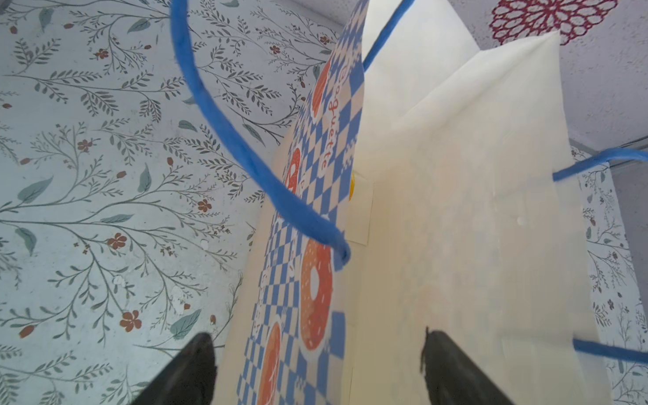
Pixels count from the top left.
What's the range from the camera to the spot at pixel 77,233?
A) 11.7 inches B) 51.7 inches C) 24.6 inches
A) 11.7 inches
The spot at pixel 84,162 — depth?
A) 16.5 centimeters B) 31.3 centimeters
B) 31.3 centimeters
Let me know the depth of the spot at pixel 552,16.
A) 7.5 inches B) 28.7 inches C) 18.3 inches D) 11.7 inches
C) 18.3 inches
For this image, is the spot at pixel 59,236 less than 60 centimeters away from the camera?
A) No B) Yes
B) Yes
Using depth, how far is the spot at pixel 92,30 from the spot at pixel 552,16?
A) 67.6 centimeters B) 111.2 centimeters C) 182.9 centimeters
A) 67.6 centimeters
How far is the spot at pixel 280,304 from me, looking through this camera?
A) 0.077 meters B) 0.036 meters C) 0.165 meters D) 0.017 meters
C) 0.165 meters
